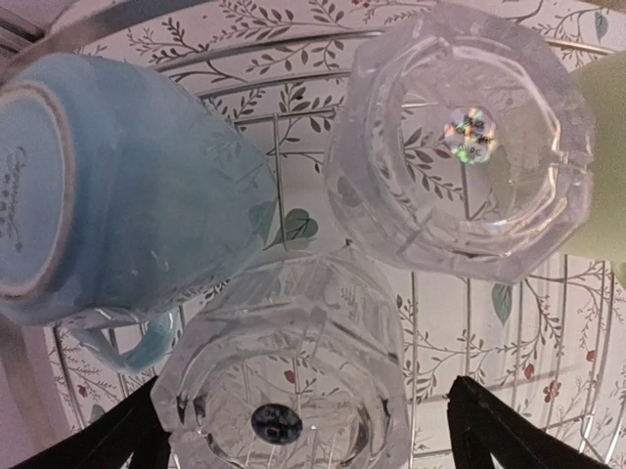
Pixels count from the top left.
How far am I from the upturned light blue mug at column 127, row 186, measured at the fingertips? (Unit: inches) The upturned light blue mug at column 127, row 186 is 3.1 inches away.
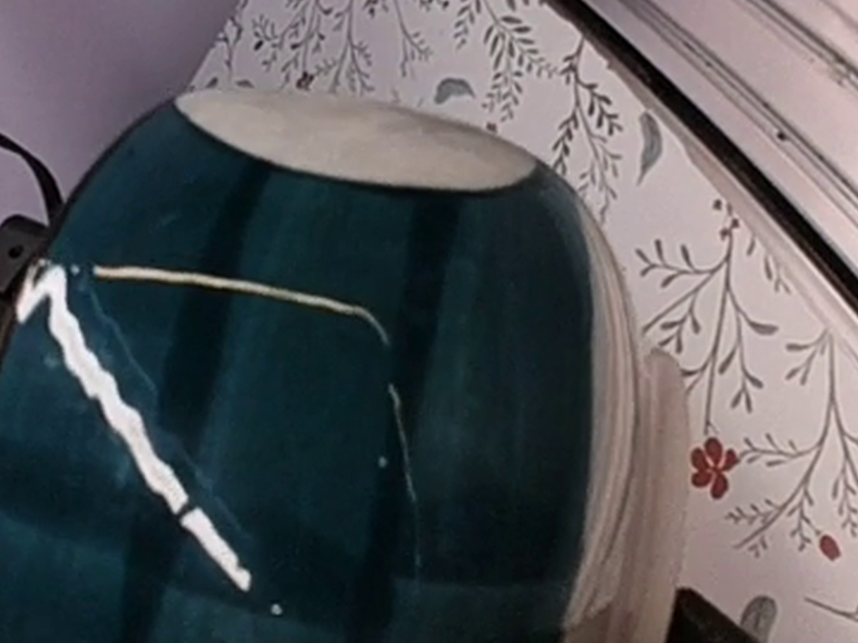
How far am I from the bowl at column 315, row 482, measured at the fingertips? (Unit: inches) The bowl at column 315, row 482 is 2.0 inches away.
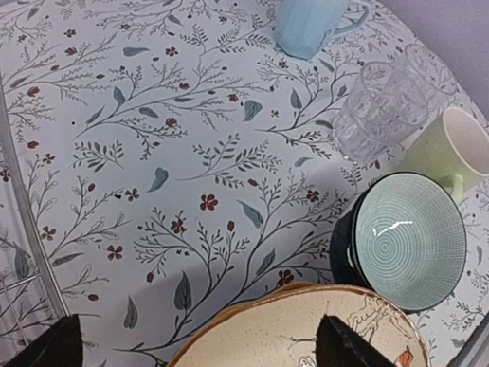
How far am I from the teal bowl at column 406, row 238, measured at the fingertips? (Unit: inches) The teal bowl at column 406, row 238 is 9.0 inches away.
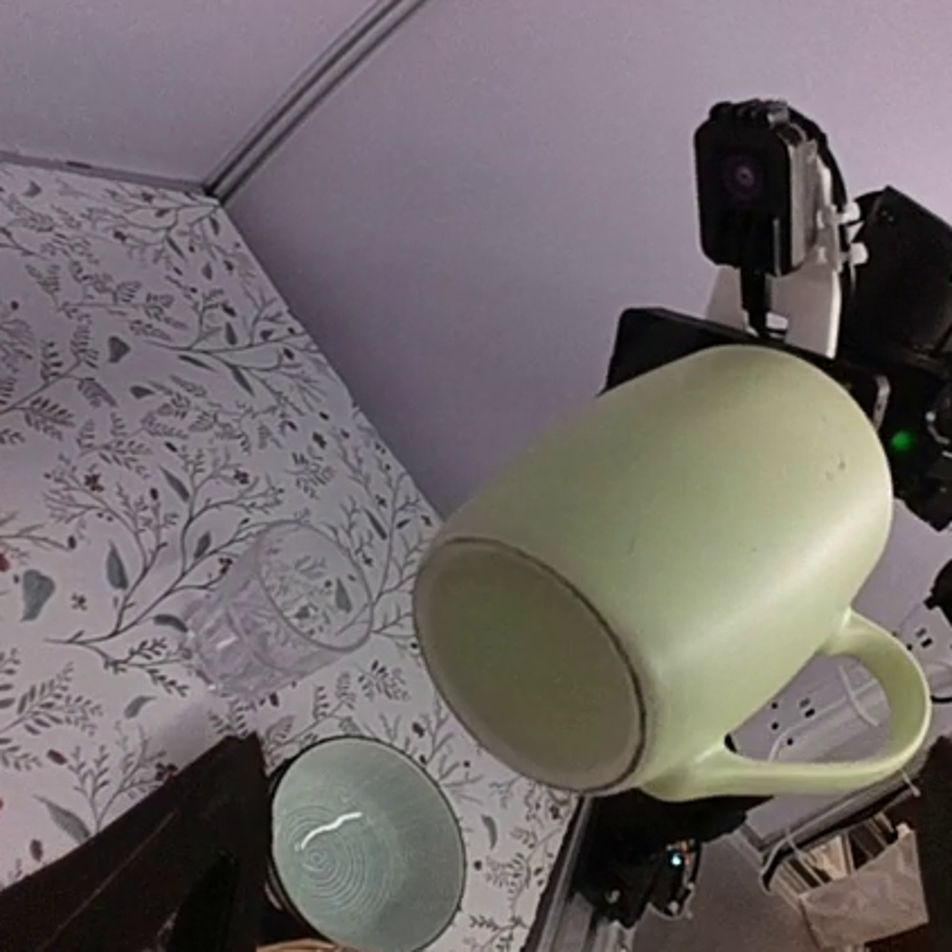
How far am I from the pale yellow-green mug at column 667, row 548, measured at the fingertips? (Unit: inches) The pale yellow-green mug at column 667, row 548 is 1.8 inches away.
